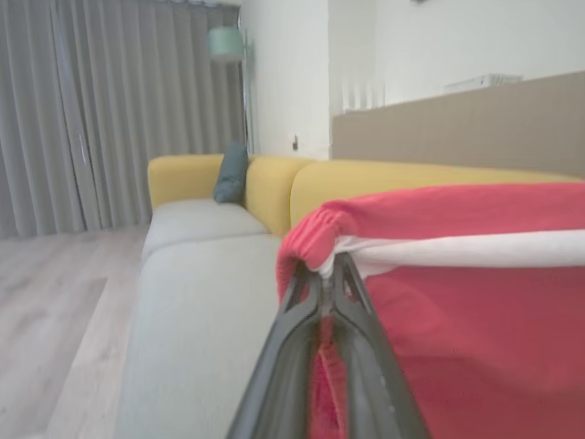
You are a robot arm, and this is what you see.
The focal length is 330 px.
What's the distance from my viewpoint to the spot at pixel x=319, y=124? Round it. 185 centimeters.
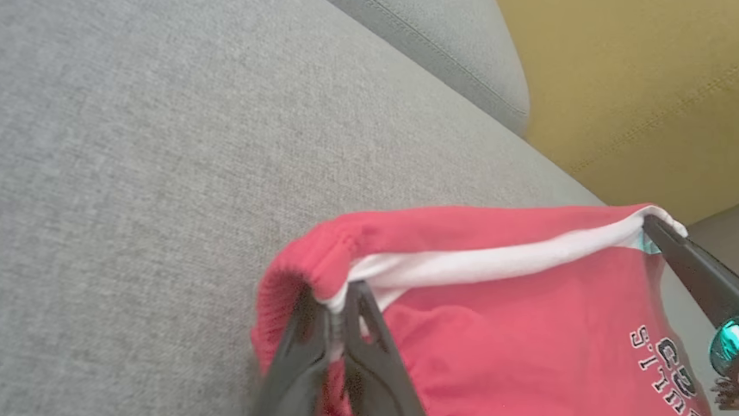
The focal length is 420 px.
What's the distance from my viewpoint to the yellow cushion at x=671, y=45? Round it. 57 centimeters.
